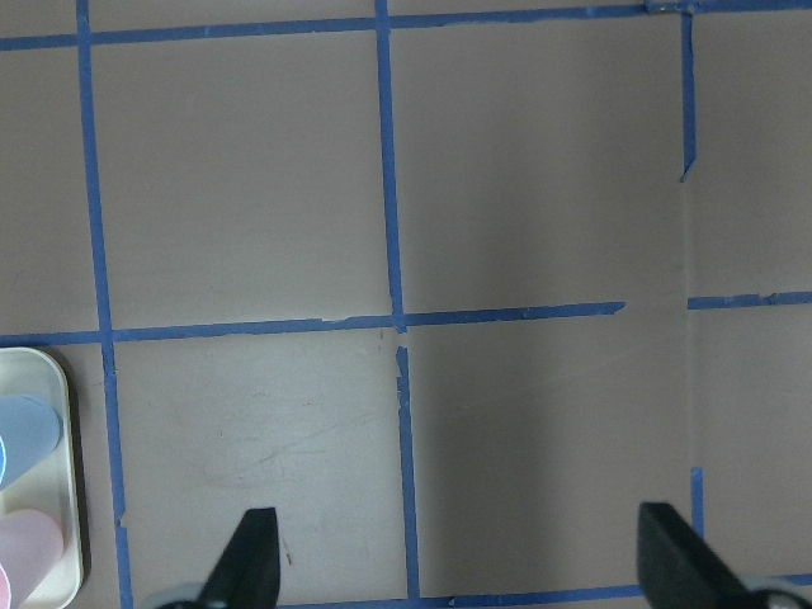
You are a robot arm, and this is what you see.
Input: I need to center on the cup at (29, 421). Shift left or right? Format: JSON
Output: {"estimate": "left"}
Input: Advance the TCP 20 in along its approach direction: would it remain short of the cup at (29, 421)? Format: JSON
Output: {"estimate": false}
